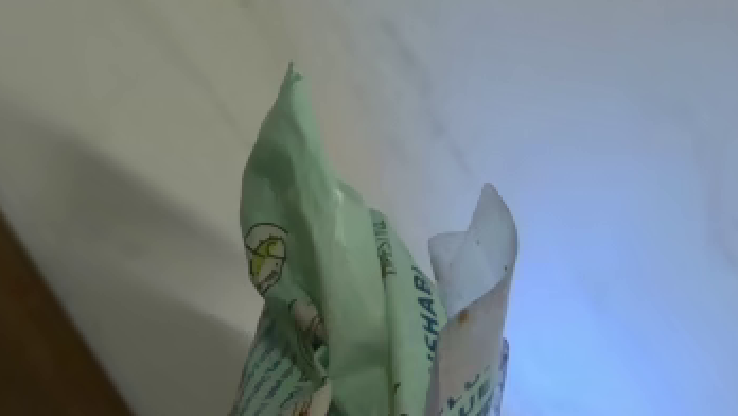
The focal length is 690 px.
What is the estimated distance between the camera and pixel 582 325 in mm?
207

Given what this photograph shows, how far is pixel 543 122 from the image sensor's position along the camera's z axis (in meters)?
0.201

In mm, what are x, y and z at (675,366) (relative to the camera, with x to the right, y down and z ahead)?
(90, 47, 203)

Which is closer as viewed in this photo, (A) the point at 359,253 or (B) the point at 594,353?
(A) the point at 359,253

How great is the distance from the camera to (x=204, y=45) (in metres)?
0.218

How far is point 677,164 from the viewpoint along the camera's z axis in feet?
0.642

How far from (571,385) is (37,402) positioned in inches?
6.47

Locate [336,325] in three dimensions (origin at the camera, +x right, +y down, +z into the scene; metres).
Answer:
(-0.004, 0.015, 0.088)

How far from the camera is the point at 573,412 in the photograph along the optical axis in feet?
0.691

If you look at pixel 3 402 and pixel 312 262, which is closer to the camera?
pixel 312 262

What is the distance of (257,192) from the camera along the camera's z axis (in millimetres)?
105

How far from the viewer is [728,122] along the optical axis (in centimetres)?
19.2

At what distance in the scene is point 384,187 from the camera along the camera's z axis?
213mm

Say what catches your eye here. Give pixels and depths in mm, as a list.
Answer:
- green packet (327, 340): 88 mm

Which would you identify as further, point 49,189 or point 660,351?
point 49,189

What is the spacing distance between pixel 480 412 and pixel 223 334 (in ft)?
0.498

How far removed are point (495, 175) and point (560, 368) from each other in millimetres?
62

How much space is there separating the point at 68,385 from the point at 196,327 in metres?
0.045
